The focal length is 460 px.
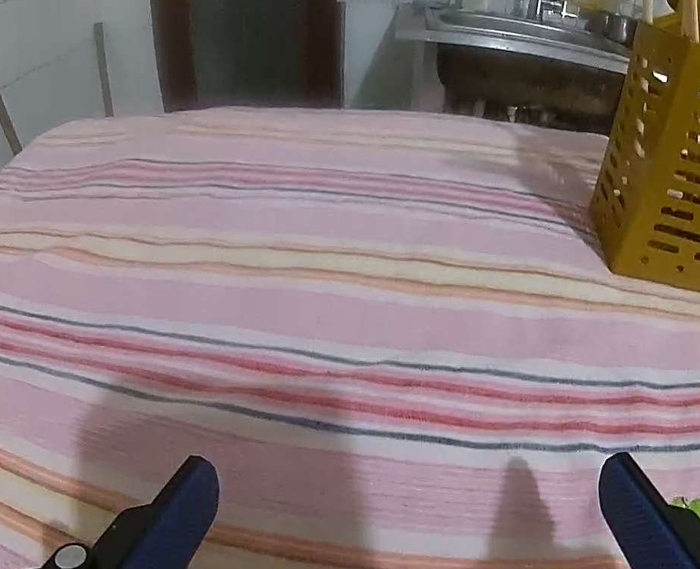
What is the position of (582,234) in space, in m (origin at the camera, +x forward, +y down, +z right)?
(0.239, -0.030, 0.130)

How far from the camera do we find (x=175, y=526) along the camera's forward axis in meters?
0.084

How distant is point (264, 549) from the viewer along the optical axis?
0.383 ft

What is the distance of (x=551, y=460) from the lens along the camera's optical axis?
13.6 cm

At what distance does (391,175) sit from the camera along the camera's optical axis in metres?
0.279

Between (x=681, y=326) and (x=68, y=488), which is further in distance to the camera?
(x=681, y=326)

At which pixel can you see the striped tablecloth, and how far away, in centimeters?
(294, 318), 18.7 centimeters

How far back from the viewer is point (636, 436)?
13.9 cm

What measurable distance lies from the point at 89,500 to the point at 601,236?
27.4cm

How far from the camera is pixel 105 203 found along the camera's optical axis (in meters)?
0.263

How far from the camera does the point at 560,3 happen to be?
3.610 feet

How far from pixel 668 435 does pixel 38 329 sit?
0.270 meters

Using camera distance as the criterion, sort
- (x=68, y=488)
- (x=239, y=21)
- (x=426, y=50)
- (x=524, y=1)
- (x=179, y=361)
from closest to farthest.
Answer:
(x=68, y=488), (x=179, y=361), (x=426, y=50), (x=524, y=1), (x=239, y=21)

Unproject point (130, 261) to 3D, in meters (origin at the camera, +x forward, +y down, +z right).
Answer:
(0.217, -0.013, -0.111)

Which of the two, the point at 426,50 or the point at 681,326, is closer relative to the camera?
the point at 681,326

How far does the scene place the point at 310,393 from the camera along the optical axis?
0.159 m

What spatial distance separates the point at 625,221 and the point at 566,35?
1064 millimetres

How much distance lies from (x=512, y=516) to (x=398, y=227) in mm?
152
